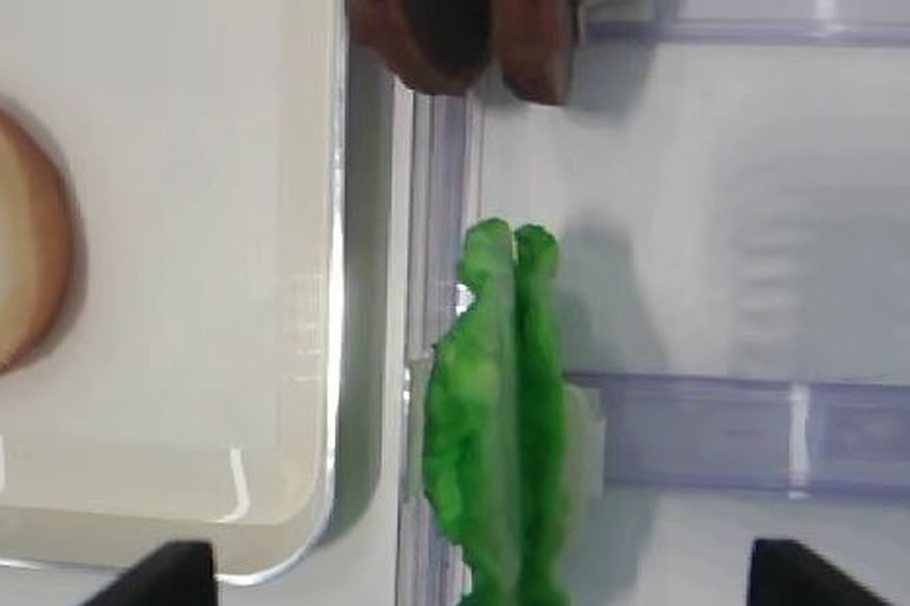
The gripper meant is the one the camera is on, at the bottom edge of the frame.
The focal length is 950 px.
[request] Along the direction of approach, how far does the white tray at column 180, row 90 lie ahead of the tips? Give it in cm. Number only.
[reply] 19.4
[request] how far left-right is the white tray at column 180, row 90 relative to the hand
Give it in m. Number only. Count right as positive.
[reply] -0.088
